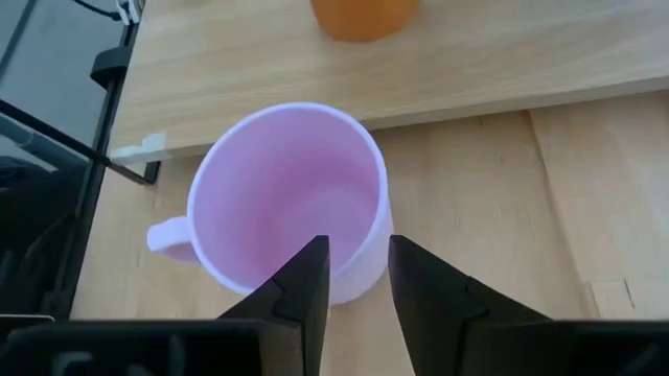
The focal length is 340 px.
Operator: Check the distance from my fingertips to the orange mug.
Robot: around 0.155m
Operator: In 3D, how far are the fingertips from the handle?
Robot: around 0.100m
